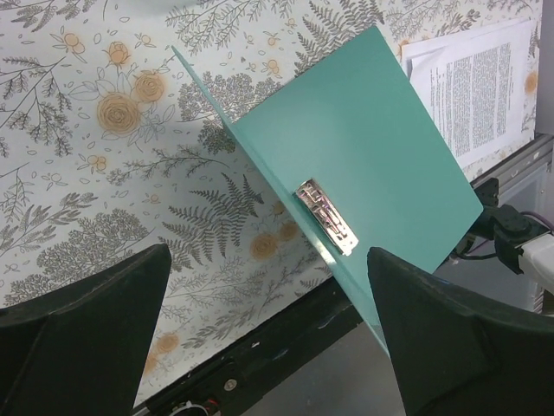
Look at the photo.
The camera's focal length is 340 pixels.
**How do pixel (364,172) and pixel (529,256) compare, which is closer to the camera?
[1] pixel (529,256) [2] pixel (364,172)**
[2]

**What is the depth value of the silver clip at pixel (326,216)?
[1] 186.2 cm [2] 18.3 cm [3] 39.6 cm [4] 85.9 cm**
[3]

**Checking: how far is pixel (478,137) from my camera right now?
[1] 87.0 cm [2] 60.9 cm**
[2]

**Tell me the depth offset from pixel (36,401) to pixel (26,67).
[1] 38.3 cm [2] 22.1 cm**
[2]

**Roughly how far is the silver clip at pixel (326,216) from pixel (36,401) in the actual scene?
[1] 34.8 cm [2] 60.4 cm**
[1]

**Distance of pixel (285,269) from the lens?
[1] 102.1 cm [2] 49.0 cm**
[2]

